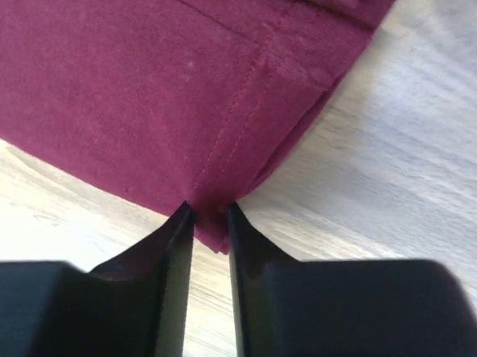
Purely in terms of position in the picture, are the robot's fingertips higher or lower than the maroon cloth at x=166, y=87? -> lower
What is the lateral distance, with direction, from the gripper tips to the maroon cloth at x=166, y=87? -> left by 1.4 cm
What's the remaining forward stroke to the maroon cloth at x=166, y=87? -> 1.3 cm
